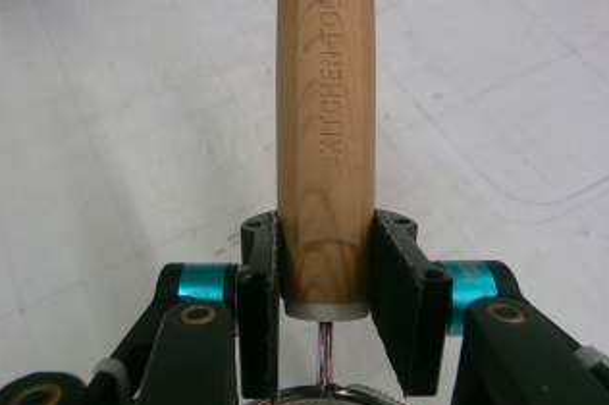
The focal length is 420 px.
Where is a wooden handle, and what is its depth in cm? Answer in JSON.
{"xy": [324, 70], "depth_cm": 9.6}
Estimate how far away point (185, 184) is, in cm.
18.8
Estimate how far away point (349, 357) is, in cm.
15.6
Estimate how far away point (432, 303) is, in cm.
7.3
